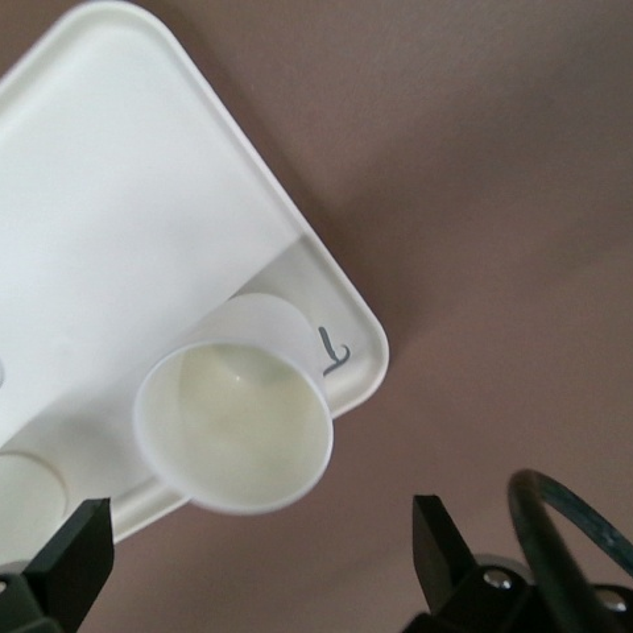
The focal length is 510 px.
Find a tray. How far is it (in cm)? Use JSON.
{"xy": [98, 205], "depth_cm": 24.4}
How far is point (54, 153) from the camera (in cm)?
23.6
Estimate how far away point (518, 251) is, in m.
0.246
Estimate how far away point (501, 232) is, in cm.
24.3
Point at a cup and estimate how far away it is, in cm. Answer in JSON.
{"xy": [232, 416], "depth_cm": 25.9}
